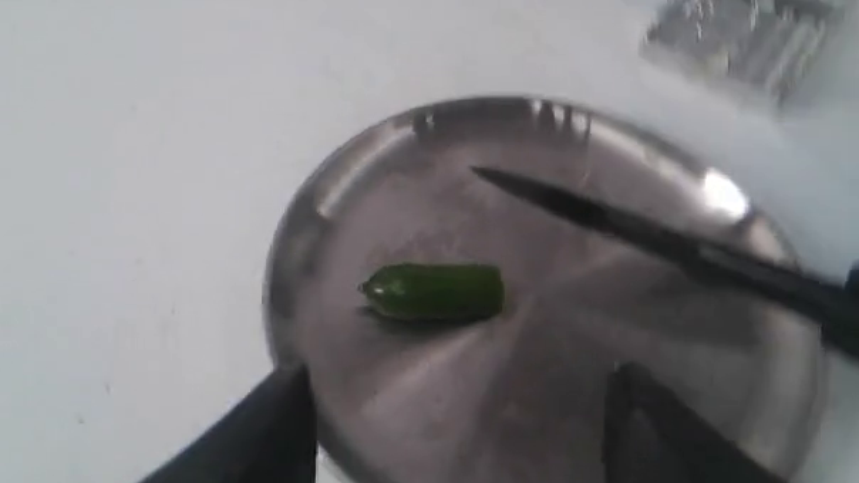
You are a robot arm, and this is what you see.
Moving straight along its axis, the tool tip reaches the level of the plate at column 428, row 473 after 0.126 m.
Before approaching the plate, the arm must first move 0.011 m to the left and 0.118 m down.
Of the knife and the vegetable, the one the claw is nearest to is the vegetable.
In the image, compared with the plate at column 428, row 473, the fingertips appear higher.
